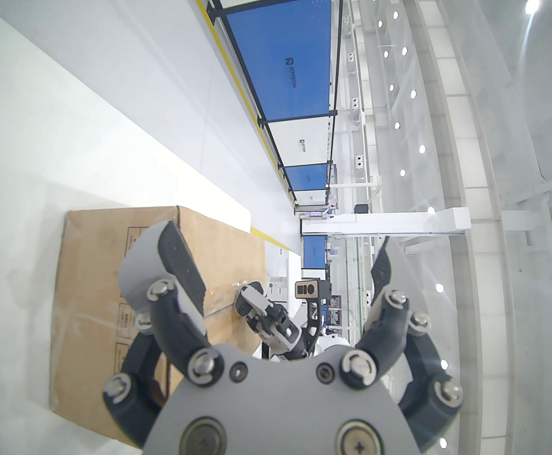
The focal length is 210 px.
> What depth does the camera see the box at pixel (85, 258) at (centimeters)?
roughly 21.6 cm
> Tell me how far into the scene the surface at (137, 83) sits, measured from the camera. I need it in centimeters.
roughly 101.8 cm
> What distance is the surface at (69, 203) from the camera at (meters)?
roughly 0.238 m
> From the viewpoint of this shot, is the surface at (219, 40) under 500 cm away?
yes
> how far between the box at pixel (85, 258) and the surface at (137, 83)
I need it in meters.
roughly 1.243 m
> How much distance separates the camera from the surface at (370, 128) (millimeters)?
roughly 6333 mm
